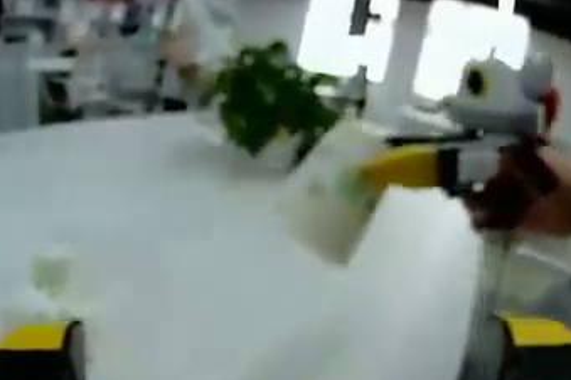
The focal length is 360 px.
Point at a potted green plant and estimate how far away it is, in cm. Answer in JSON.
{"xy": [265, 96], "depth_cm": 78.1}
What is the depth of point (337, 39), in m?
5.20
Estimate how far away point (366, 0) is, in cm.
203.2
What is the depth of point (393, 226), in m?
0.74
